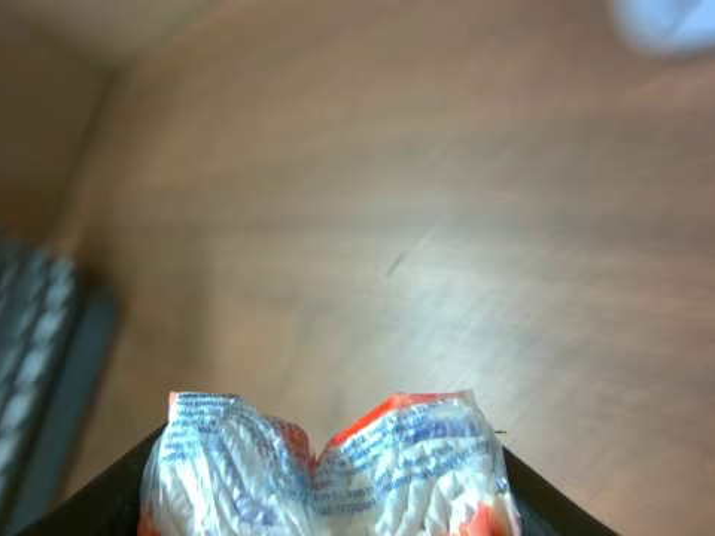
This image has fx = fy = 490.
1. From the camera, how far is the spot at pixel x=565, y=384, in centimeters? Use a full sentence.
The estimated depth of the spot at pixel x=565, y=384 from the camera is 16.3 cm.
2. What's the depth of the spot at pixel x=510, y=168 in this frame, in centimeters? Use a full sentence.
The distance between the lens and the spot at pixel x=510, y=168 is 20.3 cm.
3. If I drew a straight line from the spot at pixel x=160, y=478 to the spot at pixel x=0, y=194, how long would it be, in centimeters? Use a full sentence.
The vector from the spot at pixel x=160, y=478 to the spot at pixel x=0, y=194 has a length of 78.3 cm.
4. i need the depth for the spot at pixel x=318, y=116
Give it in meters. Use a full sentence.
Relative to the camera, the spot at pixel x=318, y=116 sits at a depth of 0.306 m.
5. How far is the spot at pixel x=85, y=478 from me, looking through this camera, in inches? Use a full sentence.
Looking through the camera, the spot at pixel x=85, y=478 is about 14.3 in away.
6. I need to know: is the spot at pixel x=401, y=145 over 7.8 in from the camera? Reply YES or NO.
YES
